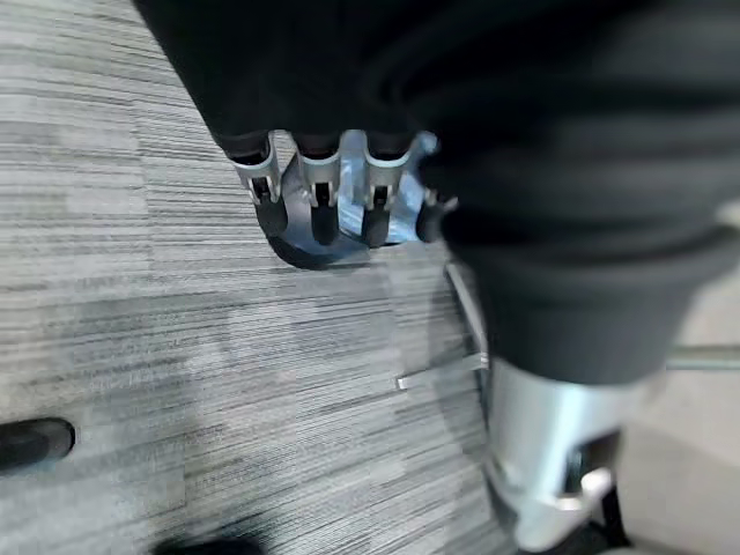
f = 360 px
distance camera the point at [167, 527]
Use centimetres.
Approximately 55.8 cm
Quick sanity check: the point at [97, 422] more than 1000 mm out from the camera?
No
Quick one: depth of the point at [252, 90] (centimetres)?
Approximately 7.3 cm
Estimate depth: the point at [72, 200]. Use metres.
Approximately 0.540 m
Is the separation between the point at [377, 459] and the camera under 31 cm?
No
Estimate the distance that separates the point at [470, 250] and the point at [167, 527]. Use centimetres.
Approximately 69.6 cm
